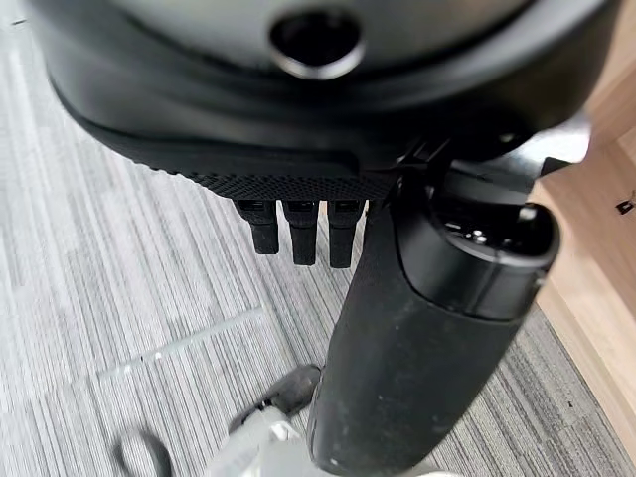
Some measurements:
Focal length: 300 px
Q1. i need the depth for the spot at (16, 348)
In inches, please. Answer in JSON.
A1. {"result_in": 21.6}

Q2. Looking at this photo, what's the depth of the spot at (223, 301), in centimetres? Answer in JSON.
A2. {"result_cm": 59.3}

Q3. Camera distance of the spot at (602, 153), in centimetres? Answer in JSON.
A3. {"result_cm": 65.9}

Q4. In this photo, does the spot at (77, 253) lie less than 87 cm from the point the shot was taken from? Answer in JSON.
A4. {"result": true}

